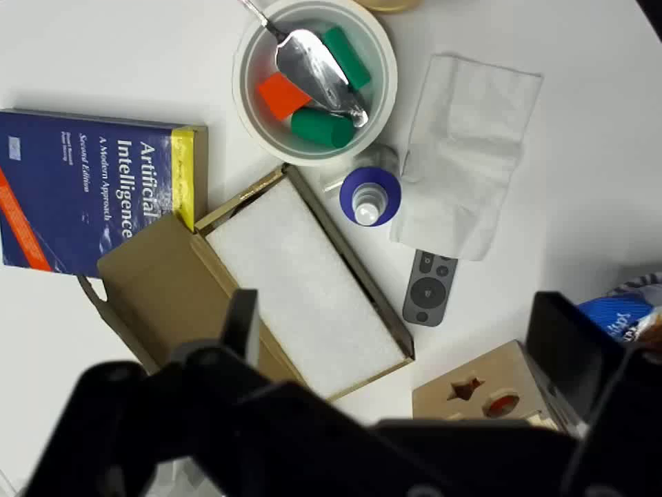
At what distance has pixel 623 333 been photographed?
48.1 cm

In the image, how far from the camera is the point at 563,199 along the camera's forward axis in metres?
0.533

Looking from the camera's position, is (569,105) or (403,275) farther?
(403,275)

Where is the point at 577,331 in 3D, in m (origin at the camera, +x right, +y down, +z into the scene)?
(0.064, 0.022, 0.137)

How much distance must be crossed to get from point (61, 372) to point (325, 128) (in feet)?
1.638

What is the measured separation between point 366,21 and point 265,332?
0.339 meters

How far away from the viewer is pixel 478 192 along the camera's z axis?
53.6cm

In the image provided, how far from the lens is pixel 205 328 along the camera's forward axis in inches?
21.11

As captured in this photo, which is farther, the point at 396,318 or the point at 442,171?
the point at 396,318

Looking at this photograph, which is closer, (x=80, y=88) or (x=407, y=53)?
(x=407, y=53)

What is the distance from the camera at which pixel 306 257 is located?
54.4 cm

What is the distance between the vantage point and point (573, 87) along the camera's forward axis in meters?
0.498

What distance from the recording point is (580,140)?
1.680 feet

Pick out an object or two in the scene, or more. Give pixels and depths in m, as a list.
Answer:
- dark-grey remote control [429, 290]: 0.580 m
- thick blue book [72, 182]: 0.548 m
- flat white slab [303, 283]: 0.554 m

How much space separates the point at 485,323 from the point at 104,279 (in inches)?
16.28

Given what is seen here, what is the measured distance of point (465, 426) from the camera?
0.098 metres

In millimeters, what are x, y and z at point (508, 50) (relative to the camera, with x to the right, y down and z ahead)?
(167, -187, 493)

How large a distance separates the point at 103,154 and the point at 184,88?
0.113 m
